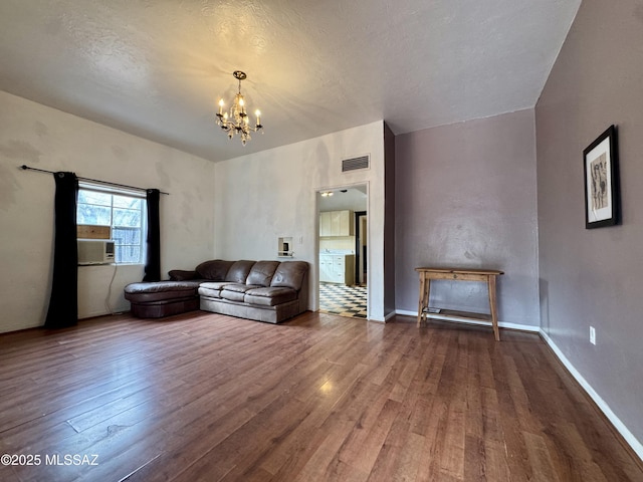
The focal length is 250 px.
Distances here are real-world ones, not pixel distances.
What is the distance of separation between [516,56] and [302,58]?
209 centimetres

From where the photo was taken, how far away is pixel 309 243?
14.5 feet

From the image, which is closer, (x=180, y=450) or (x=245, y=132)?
(x=180, y=450)

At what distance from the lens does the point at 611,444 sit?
4.59ft

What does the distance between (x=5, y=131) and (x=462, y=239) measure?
6249mm

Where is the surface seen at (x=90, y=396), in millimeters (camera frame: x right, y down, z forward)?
(-1712, 1153, 1869)

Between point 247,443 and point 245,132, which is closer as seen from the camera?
point 247,443

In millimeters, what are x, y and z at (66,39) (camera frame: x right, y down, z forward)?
(-2322, -1836, 2295)

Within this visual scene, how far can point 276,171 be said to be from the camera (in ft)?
15.9

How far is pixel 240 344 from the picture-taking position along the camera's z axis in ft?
9.41

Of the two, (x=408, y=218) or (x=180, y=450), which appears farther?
(x=408, y=218)

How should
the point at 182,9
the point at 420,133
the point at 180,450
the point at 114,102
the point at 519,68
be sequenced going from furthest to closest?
1. the point at 420,133
2. the point at 114,102
3. the point at 519,68
4. the point at 182,9
5. the point at 180,450

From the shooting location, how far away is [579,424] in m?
1.56

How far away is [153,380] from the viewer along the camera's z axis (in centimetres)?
209

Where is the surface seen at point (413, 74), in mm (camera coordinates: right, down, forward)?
(995, -1800, 2725)

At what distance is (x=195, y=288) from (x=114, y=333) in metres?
1.31

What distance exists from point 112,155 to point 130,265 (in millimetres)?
1845

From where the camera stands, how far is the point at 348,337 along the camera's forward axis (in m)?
3.08

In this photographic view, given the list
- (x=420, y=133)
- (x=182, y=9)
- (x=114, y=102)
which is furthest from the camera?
(x=420, y=133)

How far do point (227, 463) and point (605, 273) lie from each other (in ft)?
8.33

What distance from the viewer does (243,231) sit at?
530cm

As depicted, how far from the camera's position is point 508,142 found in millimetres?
3457

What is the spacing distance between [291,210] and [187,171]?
245 centimetres
